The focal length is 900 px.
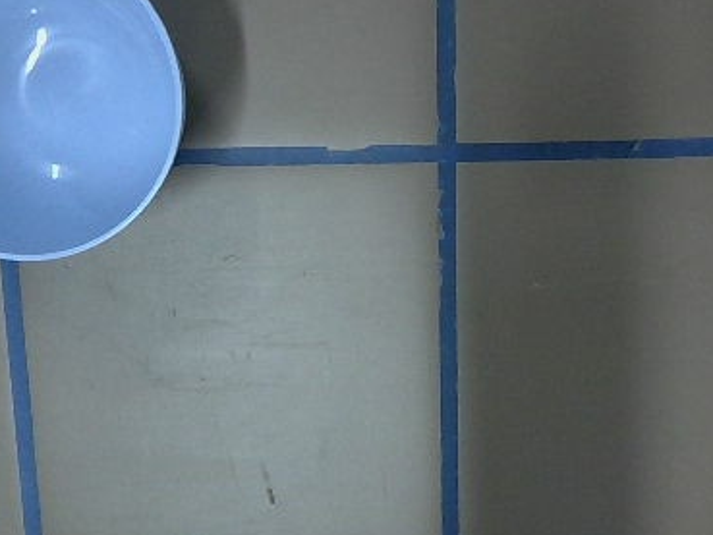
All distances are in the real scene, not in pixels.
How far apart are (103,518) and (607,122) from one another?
36.2cm

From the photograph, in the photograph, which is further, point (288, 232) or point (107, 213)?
point (288, 232)

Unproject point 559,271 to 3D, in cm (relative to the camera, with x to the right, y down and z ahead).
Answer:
(11.1, 0.2, 48.7)

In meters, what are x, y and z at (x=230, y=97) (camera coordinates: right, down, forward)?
(-0.067, -0.091, 0.478)

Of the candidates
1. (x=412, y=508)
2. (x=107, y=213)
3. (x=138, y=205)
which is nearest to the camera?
(x=138, y=205)

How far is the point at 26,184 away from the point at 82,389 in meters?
0.120

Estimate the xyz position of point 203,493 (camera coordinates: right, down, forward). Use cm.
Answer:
(-8.7, 13.0, 52.3)

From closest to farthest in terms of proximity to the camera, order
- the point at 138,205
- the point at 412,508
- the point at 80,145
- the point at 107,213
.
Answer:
the point at 138,205
the point at 107,213
the point at 80,145
the point at 412,508

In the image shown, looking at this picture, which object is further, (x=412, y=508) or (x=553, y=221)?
(x=412, y=508)

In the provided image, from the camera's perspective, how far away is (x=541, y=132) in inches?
18.63

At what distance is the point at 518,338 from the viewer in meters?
0.495

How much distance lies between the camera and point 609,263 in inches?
19.08

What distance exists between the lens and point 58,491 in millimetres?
527

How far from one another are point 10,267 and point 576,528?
0.351 m

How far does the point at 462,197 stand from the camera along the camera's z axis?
0.482 m

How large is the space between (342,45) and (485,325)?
6.72 inches

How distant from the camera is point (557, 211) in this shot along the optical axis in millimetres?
480

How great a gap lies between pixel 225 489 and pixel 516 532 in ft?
0.556

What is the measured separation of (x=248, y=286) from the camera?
49.8 centimetres

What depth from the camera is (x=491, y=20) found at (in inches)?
18.24

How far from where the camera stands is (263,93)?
477mm

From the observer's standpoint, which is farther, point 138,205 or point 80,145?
point 80,145

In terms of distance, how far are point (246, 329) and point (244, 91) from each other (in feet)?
0.427
